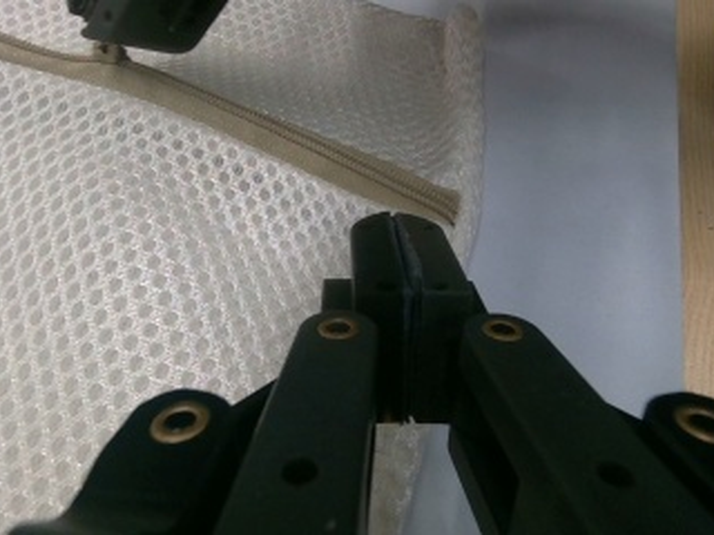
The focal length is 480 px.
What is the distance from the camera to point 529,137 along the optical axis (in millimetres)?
140

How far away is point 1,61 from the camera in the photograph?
0.122 m

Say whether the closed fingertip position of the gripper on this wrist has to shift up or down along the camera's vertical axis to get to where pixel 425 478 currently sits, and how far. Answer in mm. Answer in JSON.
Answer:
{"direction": "down", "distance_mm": 31}

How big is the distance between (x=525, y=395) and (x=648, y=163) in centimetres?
11.2

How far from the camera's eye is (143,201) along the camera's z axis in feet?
0.352

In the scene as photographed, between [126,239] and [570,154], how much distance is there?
0.391 feet

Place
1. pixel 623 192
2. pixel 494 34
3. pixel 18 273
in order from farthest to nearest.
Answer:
pixel 494 34 → pixel 623 192 → pixel 18 273

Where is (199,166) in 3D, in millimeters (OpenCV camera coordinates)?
(-36, -23, 111)

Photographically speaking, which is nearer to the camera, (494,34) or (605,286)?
(605,286)

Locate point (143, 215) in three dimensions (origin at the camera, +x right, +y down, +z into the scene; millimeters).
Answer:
(-47, -12, 106)

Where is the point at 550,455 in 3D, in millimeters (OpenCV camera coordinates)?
(21, 20, 51)

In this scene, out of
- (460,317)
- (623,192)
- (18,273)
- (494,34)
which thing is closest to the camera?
(460,317)

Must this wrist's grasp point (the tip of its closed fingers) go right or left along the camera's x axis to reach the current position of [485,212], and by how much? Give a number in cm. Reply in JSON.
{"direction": "right", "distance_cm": 2.3}

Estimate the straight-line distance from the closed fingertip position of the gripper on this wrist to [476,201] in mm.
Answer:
32

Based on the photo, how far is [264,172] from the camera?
4.34 inches

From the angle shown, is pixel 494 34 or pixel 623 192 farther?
pixel 494 34

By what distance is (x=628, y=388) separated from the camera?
10.6 centimetres

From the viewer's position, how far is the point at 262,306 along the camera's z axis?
0.096 m

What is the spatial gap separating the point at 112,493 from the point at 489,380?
4.5cm

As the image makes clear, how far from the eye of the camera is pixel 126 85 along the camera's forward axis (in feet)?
0.403

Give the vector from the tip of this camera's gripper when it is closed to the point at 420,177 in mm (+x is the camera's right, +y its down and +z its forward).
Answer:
(5, -29, 9)

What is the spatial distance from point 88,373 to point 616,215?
13.1 centimetres

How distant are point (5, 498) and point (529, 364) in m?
0.088

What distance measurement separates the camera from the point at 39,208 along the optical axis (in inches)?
4.20

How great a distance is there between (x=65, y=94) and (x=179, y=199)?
0.143 ft

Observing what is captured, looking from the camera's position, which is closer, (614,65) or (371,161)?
(371,161)

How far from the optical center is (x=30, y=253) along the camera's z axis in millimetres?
102
